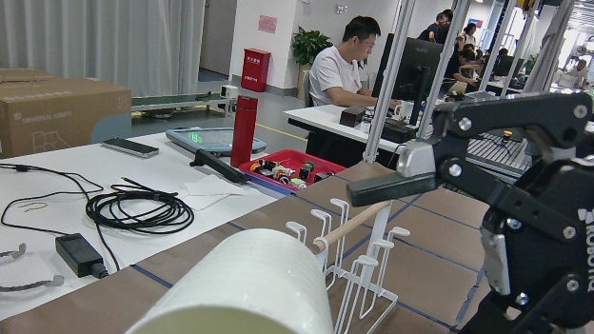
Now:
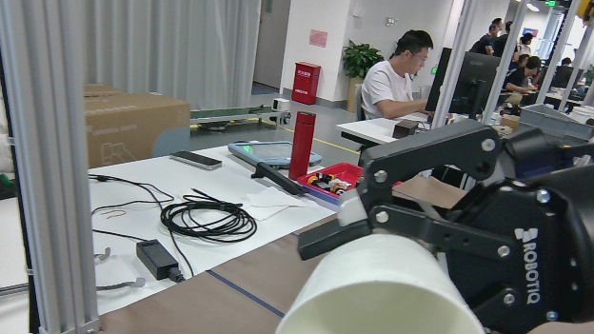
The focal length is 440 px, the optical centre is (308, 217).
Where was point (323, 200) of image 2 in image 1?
[265, 187]
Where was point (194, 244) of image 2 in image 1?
[123, 236]
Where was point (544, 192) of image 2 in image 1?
moved
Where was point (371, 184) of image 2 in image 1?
moved
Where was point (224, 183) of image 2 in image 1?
[160, 171]
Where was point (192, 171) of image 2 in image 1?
[126, 159]
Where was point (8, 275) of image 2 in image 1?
out of view
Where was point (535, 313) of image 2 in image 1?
on the gripper
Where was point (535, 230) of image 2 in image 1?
moved
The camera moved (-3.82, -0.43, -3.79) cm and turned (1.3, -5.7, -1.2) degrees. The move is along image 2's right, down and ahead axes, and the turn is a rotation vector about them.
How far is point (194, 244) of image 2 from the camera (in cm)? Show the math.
In image 1: (123, 236)
Lens distortion: small
Corrected for the turn = (123, 236) rotated by (-1.3, 5.7, 1.2) degrees = (172, 242)
Disparity in x = 172 − 194 = -22 px
Pixels from centre = 172 − 308 = -136 px
Depth = (focal length × move right − pixels from centre × move ahead) / disparity = (440 × (-3.82) − (-136) × (-3.79)) / (-22) = (-1680.8 − 515.44) / (-22) = -2196.24 / (-22) = 99.8 cm
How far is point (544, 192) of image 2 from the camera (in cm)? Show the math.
In image 1: it moved, so can't triangulate
Estimated depth ≈ 21.5 cm
